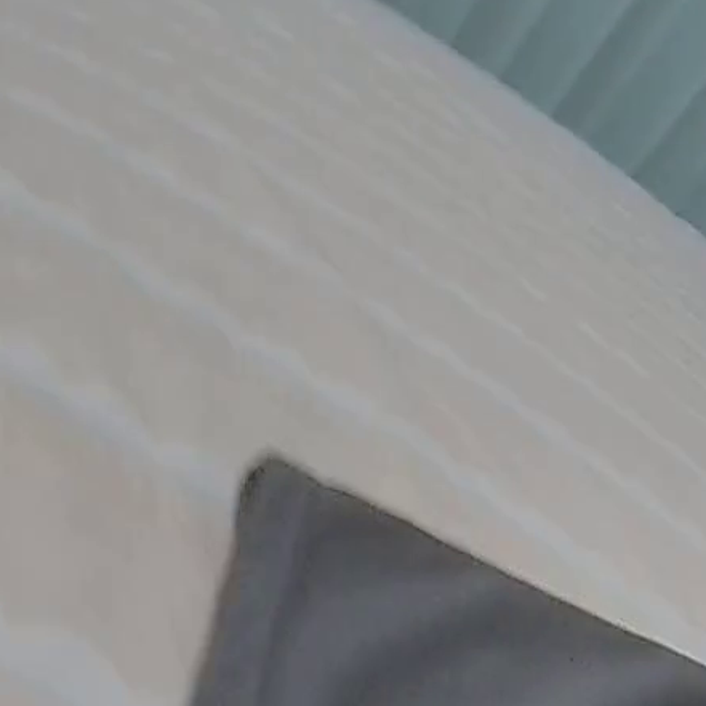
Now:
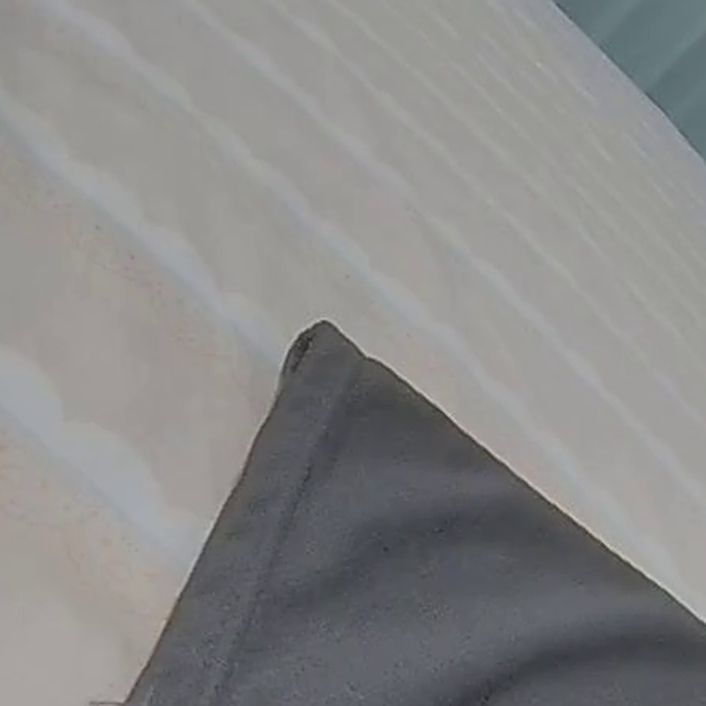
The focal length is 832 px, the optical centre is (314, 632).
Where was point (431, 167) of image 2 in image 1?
[355, 246]
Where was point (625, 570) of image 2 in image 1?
[626, 639]
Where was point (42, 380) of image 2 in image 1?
out of view
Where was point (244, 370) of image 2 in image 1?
[192, 520]
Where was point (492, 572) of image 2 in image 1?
[489, 680]
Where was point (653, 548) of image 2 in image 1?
[651, 603]
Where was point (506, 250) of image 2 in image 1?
[446, 317]
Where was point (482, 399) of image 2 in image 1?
[447, 488]
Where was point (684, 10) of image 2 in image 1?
[579, 26]
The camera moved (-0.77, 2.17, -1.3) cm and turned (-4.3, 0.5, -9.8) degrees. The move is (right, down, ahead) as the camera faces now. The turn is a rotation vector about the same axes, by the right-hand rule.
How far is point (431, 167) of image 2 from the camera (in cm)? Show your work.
Match in image 1: (355, 246)
Lens distortion: too large to triangulate
Depth by eye ≈ 35.8 cm
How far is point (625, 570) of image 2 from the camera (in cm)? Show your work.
Match in image 1: (626, 639)
Lens distortion: too large to triangulate
Depth by eye ≈ 27.5 cm
